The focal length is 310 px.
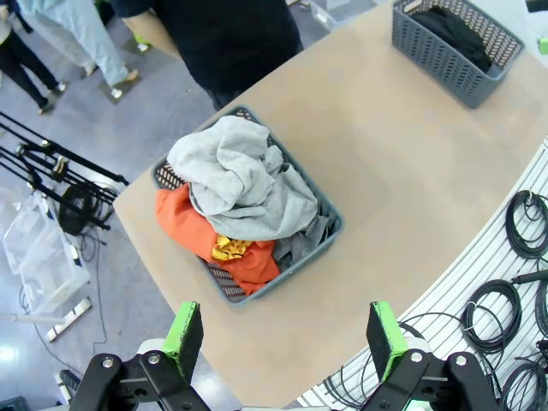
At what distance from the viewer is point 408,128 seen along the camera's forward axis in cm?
61.8

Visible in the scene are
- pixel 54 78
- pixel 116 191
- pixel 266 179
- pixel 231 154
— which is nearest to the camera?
pixel 231 154

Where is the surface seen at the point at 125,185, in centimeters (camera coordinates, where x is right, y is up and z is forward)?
(-90.2, 12.3, 175.0)

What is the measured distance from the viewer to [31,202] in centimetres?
174.6

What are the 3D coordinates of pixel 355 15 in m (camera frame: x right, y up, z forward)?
(0.560, 1.288, 1.784)

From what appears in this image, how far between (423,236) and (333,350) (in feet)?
0.90

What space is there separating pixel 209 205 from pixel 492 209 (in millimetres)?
558

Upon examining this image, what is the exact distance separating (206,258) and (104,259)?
1527 millimetres

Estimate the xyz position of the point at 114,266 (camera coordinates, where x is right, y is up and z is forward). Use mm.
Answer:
(-926, -356, 1625)

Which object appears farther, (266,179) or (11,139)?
(11,139)

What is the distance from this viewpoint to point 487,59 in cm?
54.5

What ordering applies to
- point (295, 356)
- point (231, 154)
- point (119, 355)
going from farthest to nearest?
point (119, 355) > point (295, 356) > point (231, 154)

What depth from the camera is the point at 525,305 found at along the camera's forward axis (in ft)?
1.90

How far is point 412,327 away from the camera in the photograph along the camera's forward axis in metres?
0.63

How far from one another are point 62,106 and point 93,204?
43.52 inches

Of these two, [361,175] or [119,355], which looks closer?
[361,175]

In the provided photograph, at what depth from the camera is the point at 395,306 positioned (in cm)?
52.3

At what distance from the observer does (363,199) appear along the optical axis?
593 millimetres

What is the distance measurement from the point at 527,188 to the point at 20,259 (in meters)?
2.79

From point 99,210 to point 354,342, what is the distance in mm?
1773

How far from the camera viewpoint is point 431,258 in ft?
1.75

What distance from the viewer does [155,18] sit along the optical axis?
62.7cm

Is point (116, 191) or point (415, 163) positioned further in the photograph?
point (116, 191)
